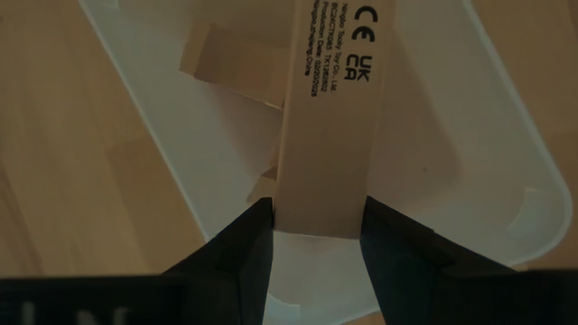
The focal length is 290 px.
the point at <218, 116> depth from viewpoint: 18.4 cm
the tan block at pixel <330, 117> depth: 8.9 cm
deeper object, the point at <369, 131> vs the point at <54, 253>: the point at <54, 253>
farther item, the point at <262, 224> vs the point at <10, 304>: the point at <262, 224>
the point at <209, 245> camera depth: 6.7 cm
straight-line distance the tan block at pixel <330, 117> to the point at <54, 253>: 26.3 cm
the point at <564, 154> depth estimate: 14.4 cm
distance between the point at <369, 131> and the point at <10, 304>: 8.4 cm
